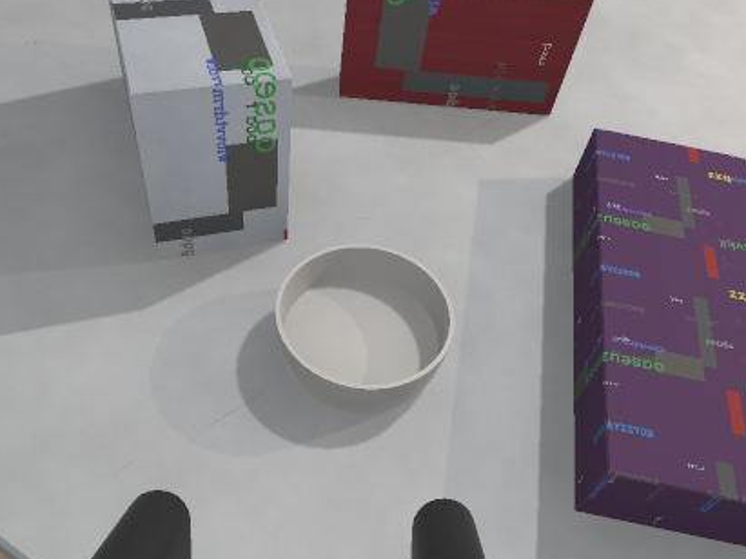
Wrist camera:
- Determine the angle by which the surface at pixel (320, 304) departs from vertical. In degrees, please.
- 90°
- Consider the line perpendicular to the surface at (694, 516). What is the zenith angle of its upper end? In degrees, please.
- 90°
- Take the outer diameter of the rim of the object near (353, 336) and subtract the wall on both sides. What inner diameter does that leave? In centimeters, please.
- 7.0 centimeters
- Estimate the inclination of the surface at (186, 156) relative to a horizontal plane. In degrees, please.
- 90°
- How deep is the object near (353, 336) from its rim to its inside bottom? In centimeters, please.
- 1.8 centimeters
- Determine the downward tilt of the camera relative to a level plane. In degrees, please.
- 50°
